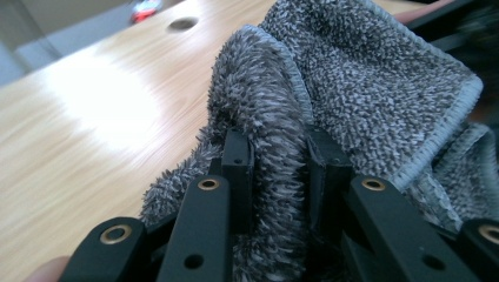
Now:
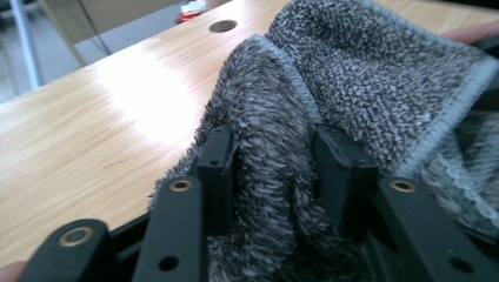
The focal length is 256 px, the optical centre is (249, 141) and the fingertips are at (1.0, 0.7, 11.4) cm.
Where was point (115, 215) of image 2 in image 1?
[86, 226]
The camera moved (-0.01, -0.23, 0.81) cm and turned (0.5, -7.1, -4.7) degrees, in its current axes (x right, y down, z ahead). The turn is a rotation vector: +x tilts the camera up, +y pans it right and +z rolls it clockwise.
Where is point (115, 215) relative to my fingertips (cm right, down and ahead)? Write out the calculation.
Same point in image 1: (86, 226)
Lens distortion: small
With the camera's turn undone = (86, 226) rotated by (-0.5, 7.1, 4.7) degrees = (121, 211)
Disparity in x = 121 - 115 = 6 px, too small to triangulate
Depth by eye ≈ 21.8 cm
Right of the camera = (x - centre x) × depth / focal length = (115 - 249) × 21.8 / 256 = -11.4 cm
Down from the camera = (y - centre y) × depth / focal length = (215 - 141) × 21.8 / 256 = 6.3 cm
Offset = (right, down, depth) - fingertips = (-11.4, 6.3, 21.8) - (1.0, 0.7, 11.4) = (-12.4, 5.6, 10.4) cm
Between the fingers? no
